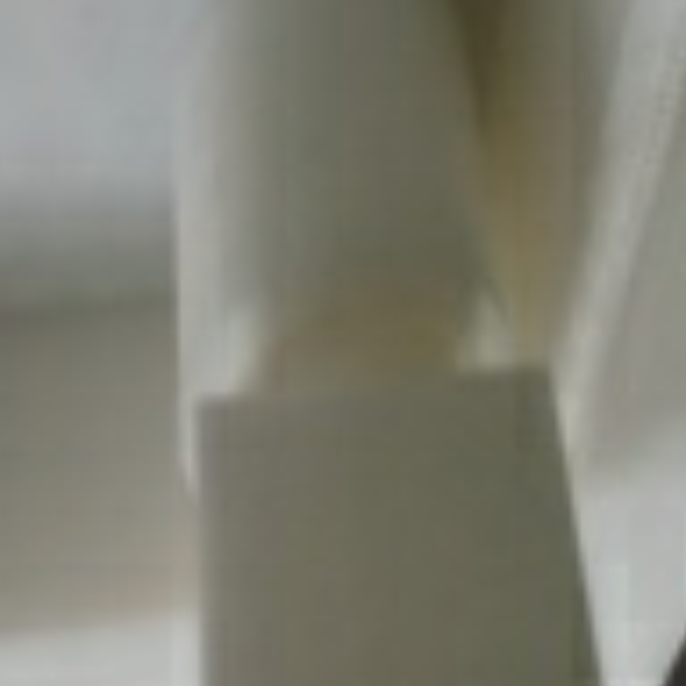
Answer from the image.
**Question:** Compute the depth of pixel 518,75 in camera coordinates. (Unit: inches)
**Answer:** Close to 4.6 in.

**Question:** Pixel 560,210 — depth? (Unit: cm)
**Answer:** Approximately 10.5 cm.

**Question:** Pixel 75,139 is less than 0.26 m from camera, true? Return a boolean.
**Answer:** true

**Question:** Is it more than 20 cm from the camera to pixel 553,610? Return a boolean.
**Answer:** false

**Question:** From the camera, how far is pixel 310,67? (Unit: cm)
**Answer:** Maybe 11.0 cm.

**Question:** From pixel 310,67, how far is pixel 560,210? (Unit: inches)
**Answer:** Close to 1.0 in.

